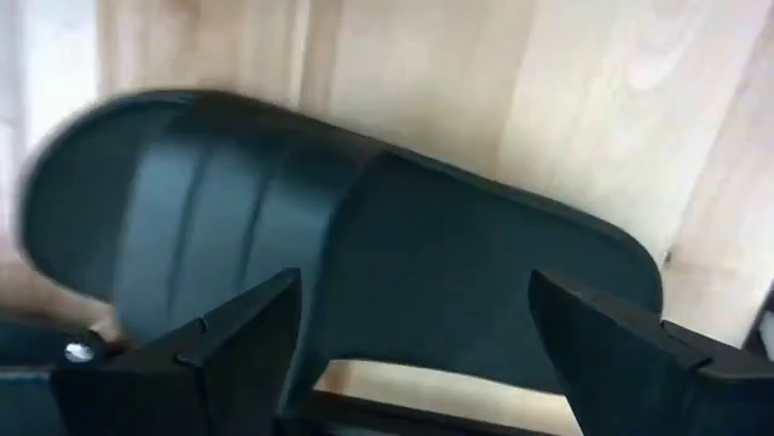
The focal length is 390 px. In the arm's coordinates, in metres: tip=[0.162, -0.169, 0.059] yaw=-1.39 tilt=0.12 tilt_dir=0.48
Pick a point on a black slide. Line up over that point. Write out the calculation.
Black slide: at (362, 242)
Going straight down, the gripper lands at: (419, 237)
Offset right in the image ≈ -0.023 m
Offset up in the image ≈ 0.000 m
Image right, in the arm's axes = (cos(yaw), sin(yaw)) = (cos(-1.39), sin(-1.39)) = (0.180, -0.984)
Image up, in the arm's axes = (-sin(yaw), cos(yaw)) = (0.984, 0.180)
Move = offset right × image right + offset up × image up = -0.023 × (0.180, -0.984) + 0.000 × (0.984, 0.180) = (-0.004, 0.023) m
Goal = tip + move = (0.162, -0.169) + (-0.004, 0.023) = (0.158, -0.146) m
Length of the move = √((-0.004)² + 0.023²) = 0.023 m
Lined up to begin with (within 0.02 m)? 0.023 ≥ 0.02, so no
